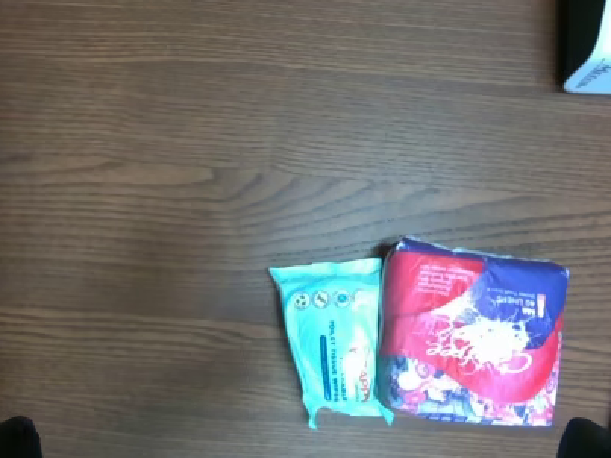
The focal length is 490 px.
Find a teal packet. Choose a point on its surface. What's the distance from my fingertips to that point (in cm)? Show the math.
Where the fingertips would meet: at (285, 446), depth ≈ 9.5 cm
Teal packet: at (329, 291), depth ≈ 37.7 cm
Ahead = object depth - fingertip depth = 37.7 - 9.5 = 28.2 cm
Right of the fingertips ≈ 3.1 cm
Down from the fingertips ≈ -1.9 cm
Total distance = √(ahead² + right² + down²) = √(28.2² + 3.1² + (-1.9)²) = 28.4 cm
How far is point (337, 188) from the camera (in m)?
0.405
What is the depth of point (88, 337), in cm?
39.4
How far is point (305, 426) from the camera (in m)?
0.401
